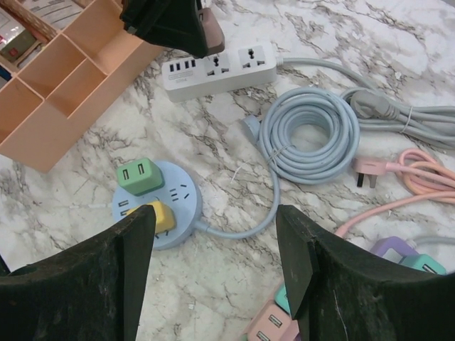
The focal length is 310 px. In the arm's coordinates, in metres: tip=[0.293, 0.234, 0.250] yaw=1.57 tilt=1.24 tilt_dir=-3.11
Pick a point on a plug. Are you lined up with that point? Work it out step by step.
Plug: pixel (369, 166)
Spot straight below the gripper: (245, 256)
Error right in the picture ≈ 0.147 m
Error up in the picture ≈ 0.092 m
Picture right, in the arm's axes = (cos(yaw), sin(yaw)) = (cos(1.57), sin(1.57)) = (0.001, 1.000)
Picture up, in the arm's axes = (-sin(yaw), cos(yaw)) = (-1.000, 0.001)
Move = error right × picture right + error up × picture up = 0.147 × (0.001, 1.000) + 0.092 × (-1.000, 0.001) = (-0.092, 0.147) m
New position = tip + move = (0.293, 0.234) + (-0.092, 0.147) = (0.201, 0.381) m
Length of the move = √((-0.092)² + 0.147²) = 0.173 m
Lined up (within 0.02 m)? 0.173 ≥ 0.02, so no
